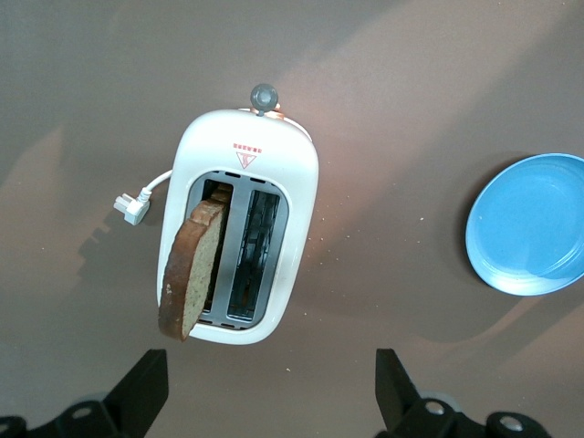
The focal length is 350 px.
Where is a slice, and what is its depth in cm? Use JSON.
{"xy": [193, 257], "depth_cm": 25.3}
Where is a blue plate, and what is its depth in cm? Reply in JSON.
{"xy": [526, 218], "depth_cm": 48.4}
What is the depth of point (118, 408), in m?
0.11
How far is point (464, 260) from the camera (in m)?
0.50
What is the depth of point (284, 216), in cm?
31.4
